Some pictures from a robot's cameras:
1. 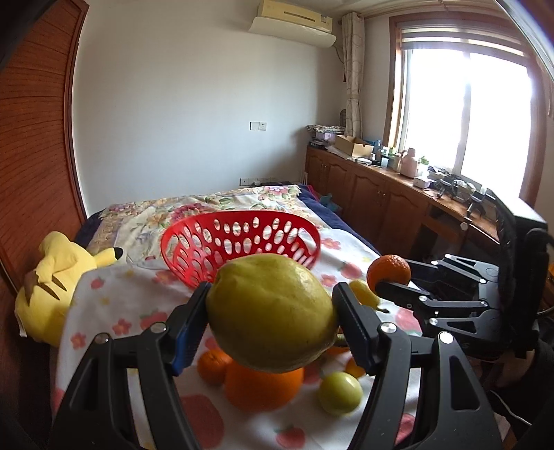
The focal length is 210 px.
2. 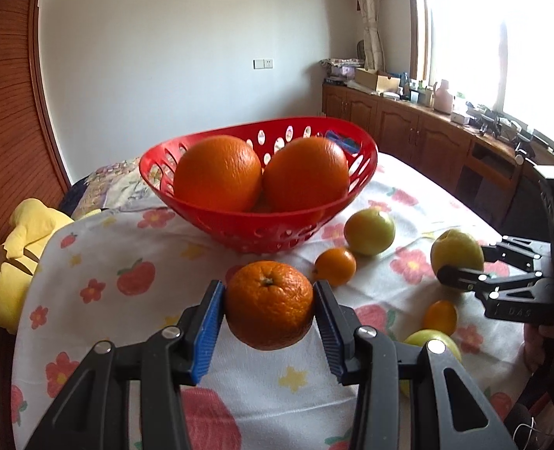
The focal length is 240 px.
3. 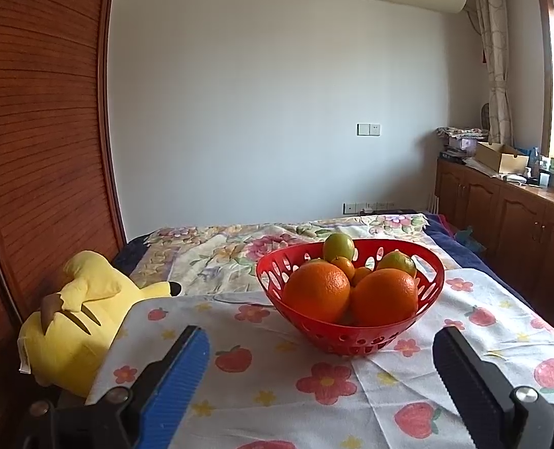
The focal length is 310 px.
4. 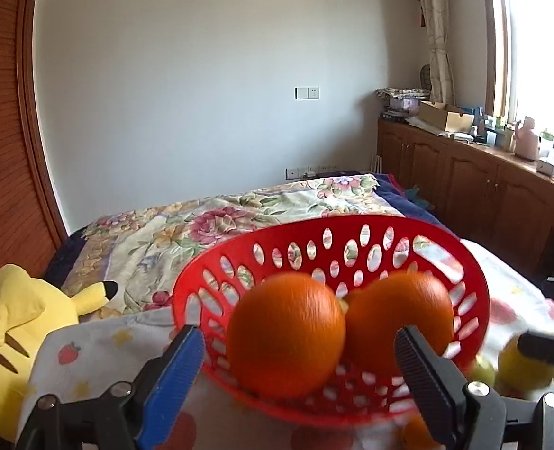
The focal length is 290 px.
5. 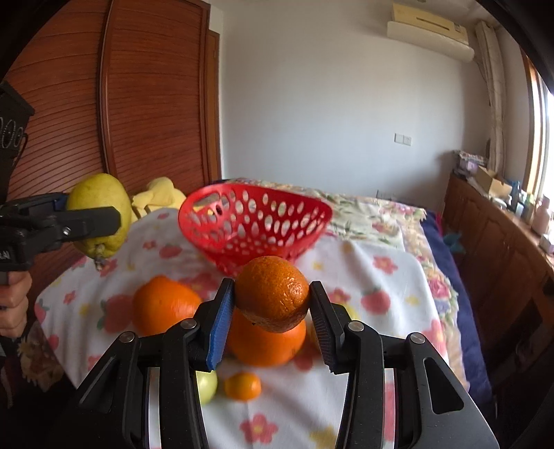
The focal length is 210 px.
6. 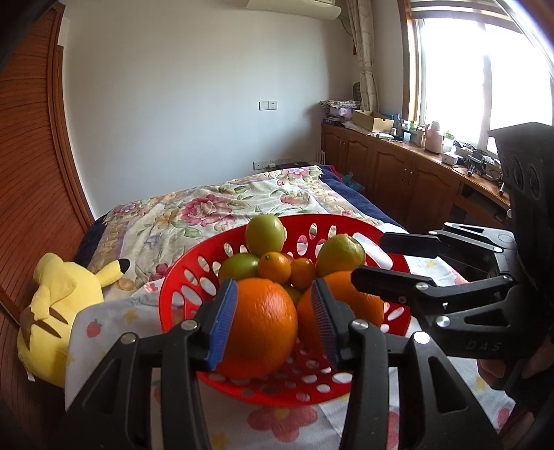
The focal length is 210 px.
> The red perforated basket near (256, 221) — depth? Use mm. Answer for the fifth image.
~434 millimeters
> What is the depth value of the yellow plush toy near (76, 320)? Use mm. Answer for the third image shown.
~549 millimeters
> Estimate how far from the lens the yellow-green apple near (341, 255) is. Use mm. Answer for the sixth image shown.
~217 millimeters
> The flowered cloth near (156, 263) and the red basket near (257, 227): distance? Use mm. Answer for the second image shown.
~145 millimeters
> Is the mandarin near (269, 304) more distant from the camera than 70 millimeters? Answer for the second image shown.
yes
